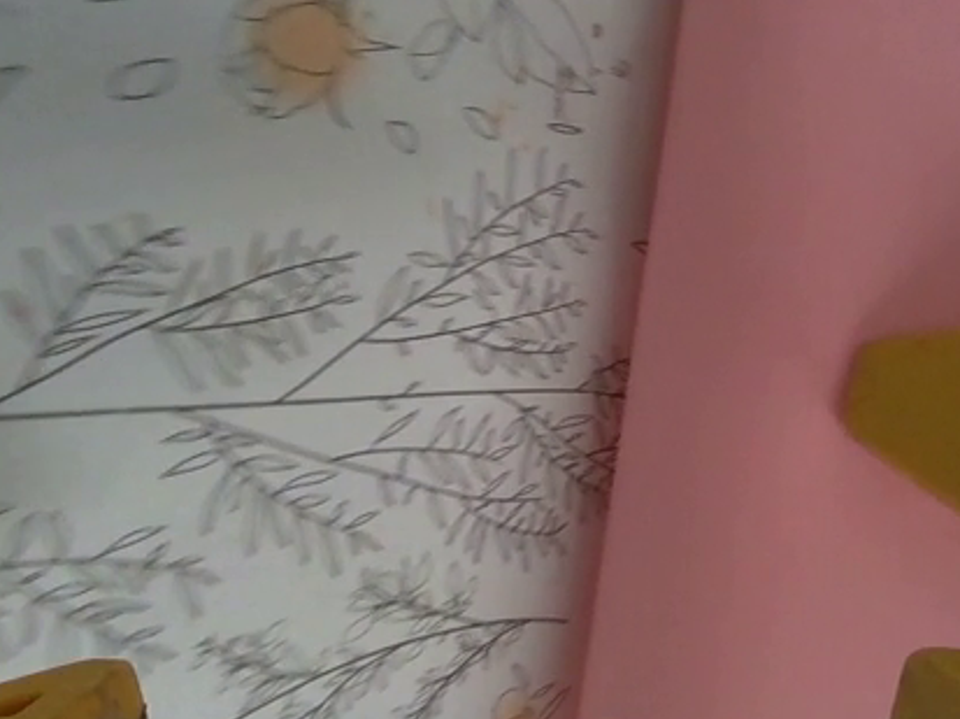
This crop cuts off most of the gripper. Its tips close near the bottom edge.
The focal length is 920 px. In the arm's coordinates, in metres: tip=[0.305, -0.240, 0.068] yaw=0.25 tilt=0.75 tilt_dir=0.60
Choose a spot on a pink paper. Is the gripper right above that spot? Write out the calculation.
Pink paper: pixel (837, 189)
Going straight down, the gripper lands at: (259, 537)
Gap right in the picture ≈ 0.076 m
Gap up in the picture ≈ 0.048 m
Picture right, in the arm's axes = (cos(yaw), sin(yaw)) = (cos(0.25), sin(0.25)) = (0.969, 0.247)
Picture up, in the arm's axes = (-sin(yaw), cos(yaw)) = (-0.247, 0.969)
Move = gap right * picture right + gap up * picture up = 0.076 * (0.969, 0.247) + 0.048 * (-0.247, 0.969) = (0.062, 0.065) m
Target = tip + move = (0.305, -0.240) + (0.062, 0.065) = (0.367, -0.175) m
Distance to move = sqrt(0.062^2 + 0.065^2) = 0.090 m
Lined up (within 0.02 m)? 0.090 >= 0.02, so no
